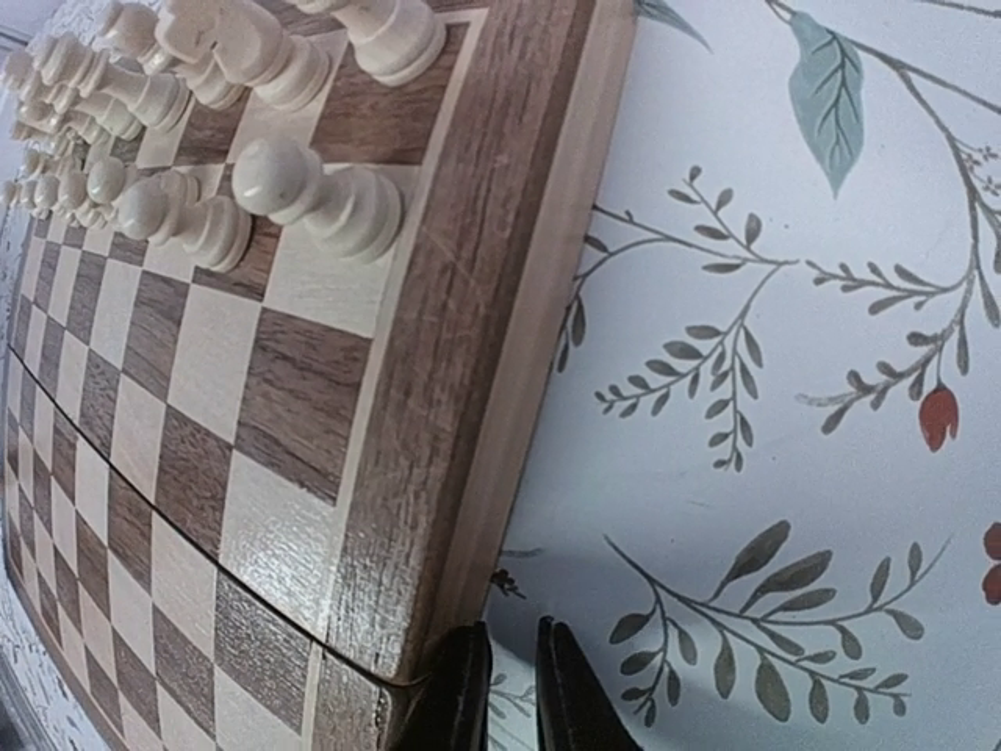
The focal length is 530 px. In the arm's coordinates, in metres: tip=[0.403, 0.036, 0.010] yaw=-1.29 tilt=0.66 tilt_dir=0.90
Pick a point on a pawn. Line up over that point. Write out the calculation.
Pawn: at (349, 210)
Going straight down, the gripper lands at: (520, 635)
Error right in the image: about -0.011 m
Error up in the image: about 0.075 m
Image right, in the arm's axes = (cos(yaw), sin(yaw)) = (cos(-1.29), sin(-1.29)) = (0.277, -0.961)
Image up, in the arm's axes = (-sin(yaw), cos(yaw)) = (0.961, 0.277)
Move = error right * image right + error up * image up = -0.011 * (0.277, -0.961) + 0.075 * (0.961, 0.277) = (0.069, 0.031) m
Goal = tip + move = (0.403, 0.036) + (0.069, 0.031) = (0.472, 0.067) m
Length of the move = sqrt(0.069^2 + 0.031^2) = 0.076 m
Lined up to begin with (within 0.02 m)? 0.076 >= 0.02, so no
